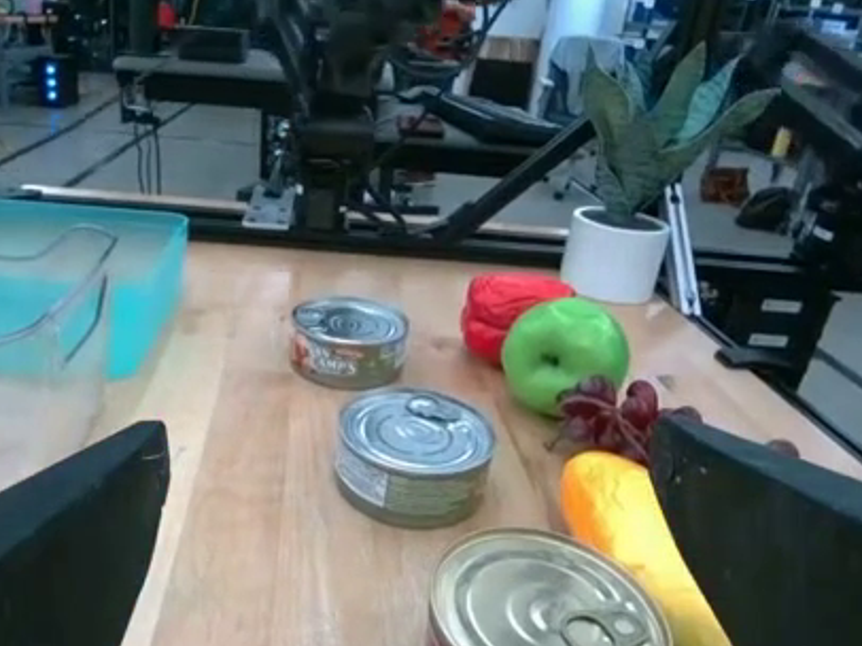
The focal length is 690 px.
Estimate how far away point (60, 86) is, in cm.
477.1
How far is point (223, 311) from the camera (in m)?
0.593
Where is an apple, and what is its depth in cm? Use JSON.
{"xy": [563, 347], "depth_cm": 43.9}
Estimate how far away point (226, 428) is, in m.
0.431
